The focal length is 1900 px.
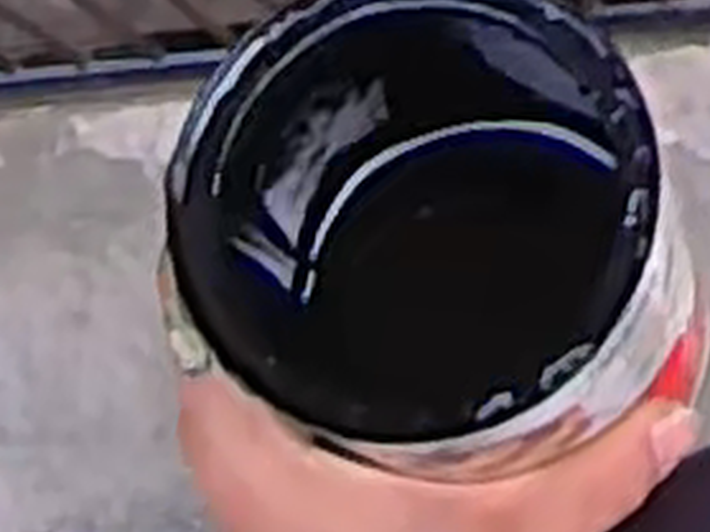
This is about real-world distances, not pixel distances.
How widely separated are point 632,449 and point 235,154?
0.371 ft

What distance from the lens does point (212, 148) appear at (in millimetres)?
391

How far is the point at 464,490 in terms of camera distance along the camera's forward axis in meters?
0.42

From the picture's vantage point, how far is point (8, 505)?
80.50 inches

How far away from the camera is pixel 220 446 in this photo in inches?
17.26

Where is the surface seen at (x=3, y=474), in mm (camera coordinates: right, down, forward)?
(-371, 221, 2027)

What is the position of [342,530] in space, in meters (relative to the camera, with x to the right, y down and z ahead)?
(-0.003, 0.060, 0.433)

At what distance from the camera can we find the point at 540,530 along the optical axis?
0.42m

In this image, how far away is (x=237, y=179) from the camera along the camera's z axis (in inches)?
15.66

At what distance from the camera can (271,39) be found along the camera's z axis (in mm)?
397

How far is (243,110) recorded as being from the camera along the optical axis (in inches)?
15.50

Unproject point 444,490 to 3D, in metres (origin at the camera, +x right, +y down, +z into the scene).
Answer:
(0.020, 0.050, 0.423)

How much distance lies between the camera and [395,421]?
378 mm
